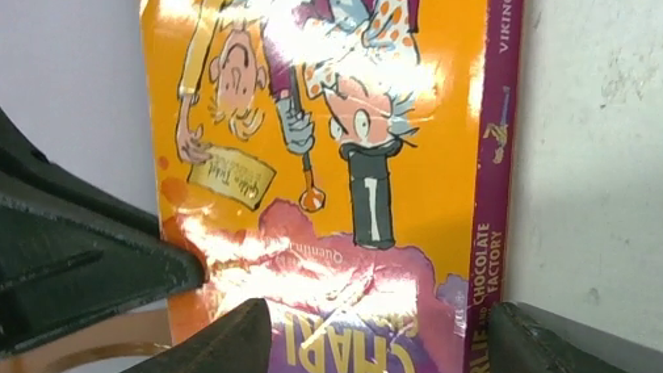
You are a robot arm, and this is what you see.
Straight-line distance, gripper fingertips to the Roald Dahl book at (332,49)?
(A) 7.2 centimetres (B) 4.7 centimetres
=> (A)
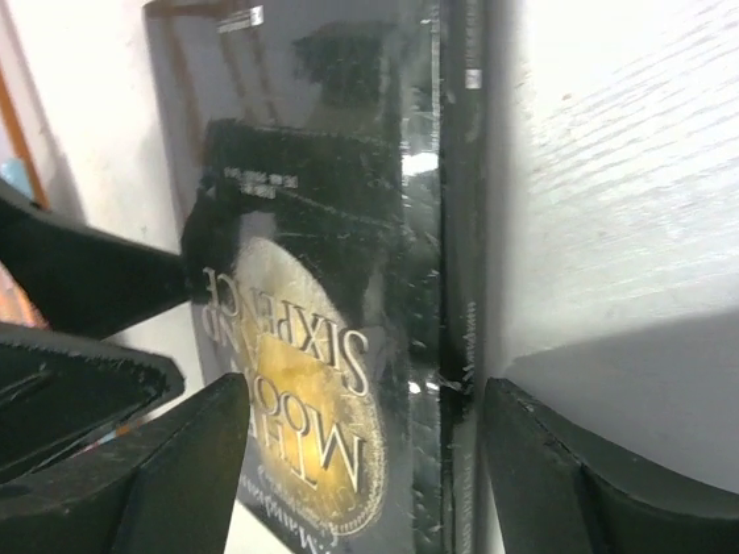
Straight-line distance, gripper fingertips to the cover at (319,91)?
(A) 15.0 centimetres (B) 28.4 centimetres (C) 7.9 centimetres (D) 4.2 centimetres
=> (C)
